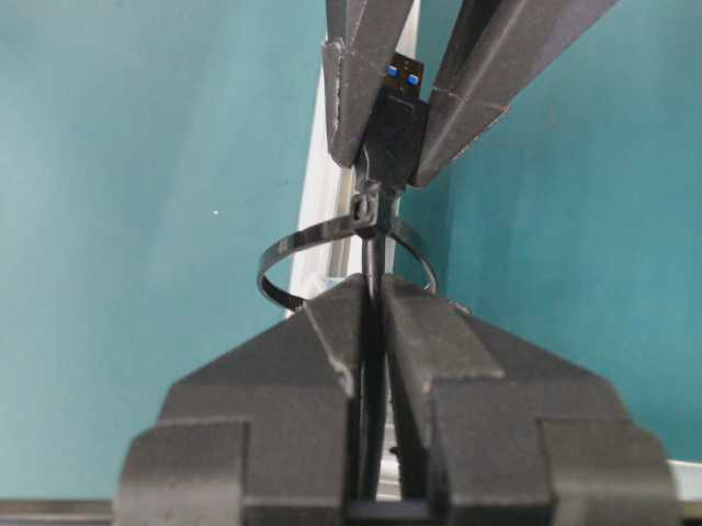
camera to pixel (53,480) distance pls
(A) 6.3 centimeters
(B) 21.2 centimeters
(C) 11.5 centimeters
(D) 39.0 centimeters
B
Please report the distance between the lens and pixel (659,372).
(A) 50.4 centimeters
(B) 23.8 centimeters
B
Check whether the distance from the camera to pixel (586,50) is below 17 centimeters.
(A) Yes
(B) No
B
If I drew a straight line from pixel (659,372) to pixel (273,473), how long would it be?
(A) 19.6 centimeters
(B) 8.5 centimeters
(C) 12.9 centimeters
A
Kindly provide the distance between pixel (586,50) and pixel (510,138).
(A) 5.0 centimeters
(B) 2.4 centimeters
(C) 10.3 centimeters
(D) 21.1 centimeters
A
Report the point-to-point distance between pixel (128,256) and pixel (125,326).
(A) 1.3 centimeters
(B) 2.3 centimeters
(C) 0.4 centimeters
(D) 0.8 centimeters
B
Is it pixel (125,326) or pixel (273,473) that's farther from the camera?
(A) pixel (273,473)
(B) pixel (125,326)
B
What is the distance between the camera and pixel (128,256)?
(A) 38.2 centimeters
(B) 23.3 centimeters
B
